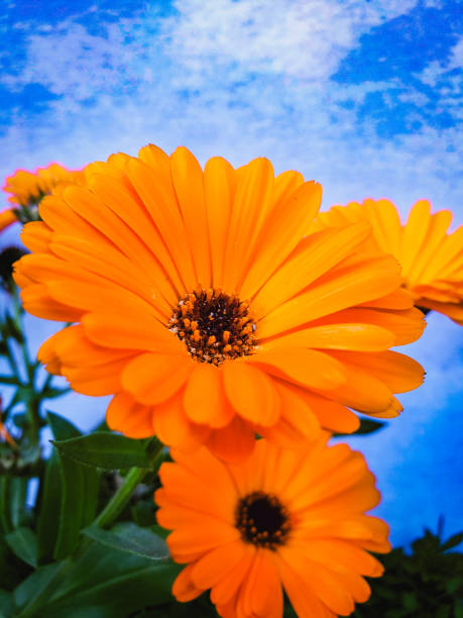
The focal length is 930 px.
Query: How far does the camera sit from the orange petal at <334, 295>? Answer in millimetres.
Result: 151 mm.
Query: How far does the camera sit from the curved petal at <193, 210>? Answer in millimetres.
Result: 163 mm.
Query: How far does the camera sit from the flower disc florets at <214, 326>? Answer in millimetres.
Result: 175 mm.
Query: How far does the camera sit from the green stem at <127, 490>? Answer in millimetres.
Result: 170 mm.
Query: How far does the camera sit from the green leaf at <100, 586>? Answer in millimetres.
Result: 194 mm.
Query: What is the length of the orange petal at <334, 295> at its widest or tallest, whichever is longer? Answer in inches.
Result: About 1.0 in.
